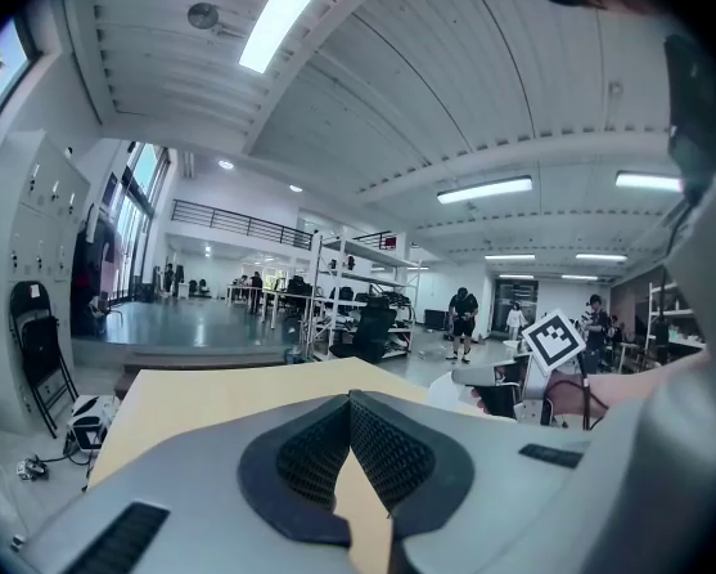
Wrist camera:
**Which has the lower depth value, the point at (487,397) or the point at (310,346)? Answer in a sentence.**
Between the point at (487,397) and the point at (310,346), the one more in the foreground is the point at (487,397).

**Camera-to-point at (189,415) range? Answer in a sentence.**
The point at (189,415) sits 1.1 feet from the camera.

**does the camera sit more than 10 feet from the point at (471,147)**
No.

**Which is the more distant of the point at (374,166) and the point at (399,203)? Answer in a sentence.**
Of the point at (374,166) and the point at (399,203), the one farther from the camera is the point at (399,203).

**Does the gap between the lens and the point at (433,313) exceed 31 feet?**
No.

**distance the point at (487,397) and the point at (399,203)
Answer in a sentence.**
The point at (487,397) and the point at (399,203) sit about 11.7 feet from each other.

